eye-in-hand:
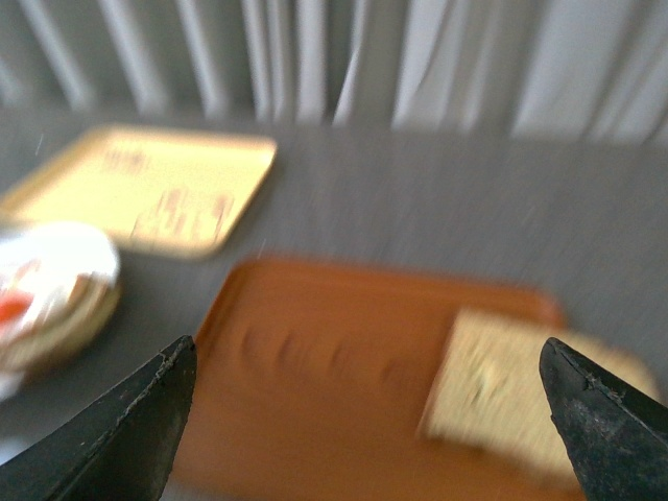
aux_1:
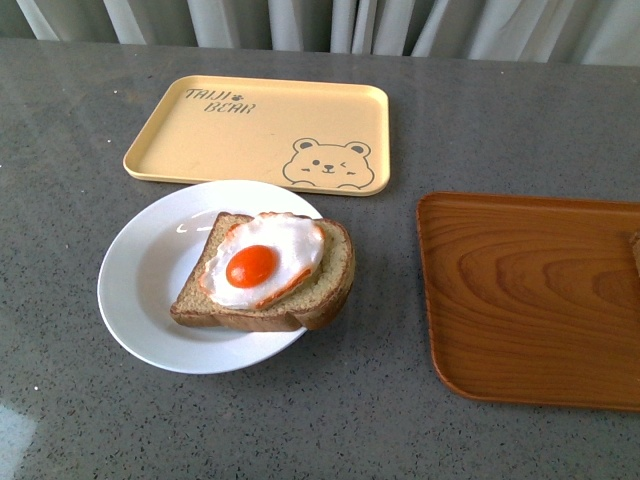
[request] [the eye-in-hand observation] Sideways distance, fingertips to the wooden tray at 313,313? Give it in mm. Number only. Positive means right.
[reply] -27
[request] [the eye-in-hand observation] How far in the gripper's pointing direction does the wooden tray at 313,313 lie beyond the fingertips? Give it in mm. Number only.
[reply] 223
